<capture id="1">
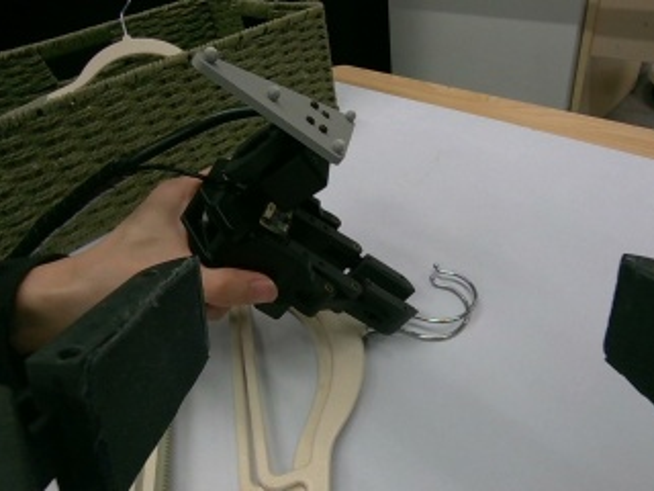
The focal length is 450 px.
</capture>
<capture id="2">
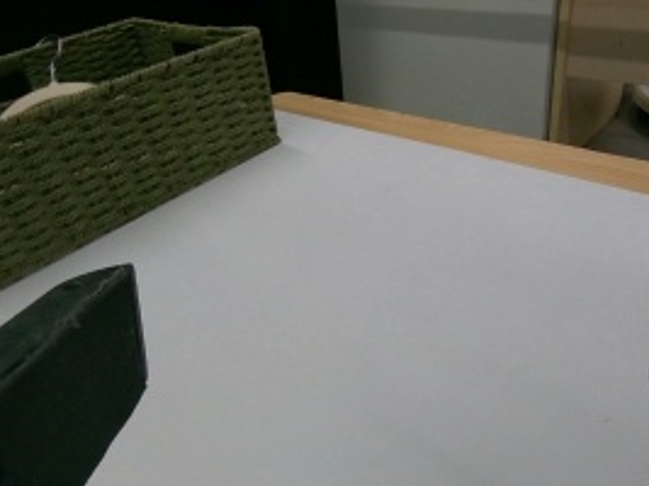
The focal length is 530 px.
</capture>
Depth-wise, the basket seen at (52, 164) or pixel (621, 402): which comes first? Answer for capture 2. pixel (621, 402)
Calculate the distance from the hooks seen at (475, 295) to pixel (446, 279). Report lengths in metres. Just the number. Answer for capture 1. 0.025
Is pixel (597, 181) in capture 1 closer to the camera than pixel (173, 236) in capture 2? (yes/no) Yes
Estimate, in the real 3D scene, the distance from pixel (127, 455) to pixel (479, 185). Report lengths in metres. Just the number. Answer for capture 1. 0.360
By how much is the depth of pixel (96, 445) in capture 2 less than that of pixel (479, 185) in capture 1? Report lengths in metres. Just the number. 0.301
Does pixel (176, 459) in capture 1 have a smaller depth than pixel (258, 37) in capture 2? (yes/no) Yes
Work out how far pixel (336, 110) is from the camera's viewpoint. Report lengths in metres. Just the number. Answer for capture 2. 0.677
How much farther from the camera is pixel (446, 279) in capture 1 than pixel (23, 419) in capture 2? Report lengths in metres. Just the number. 0.239
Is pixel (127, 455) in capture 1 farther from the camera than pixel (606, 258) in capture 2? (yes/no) No
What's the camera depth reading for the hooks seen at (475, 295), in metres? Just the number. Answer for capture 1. 0.282
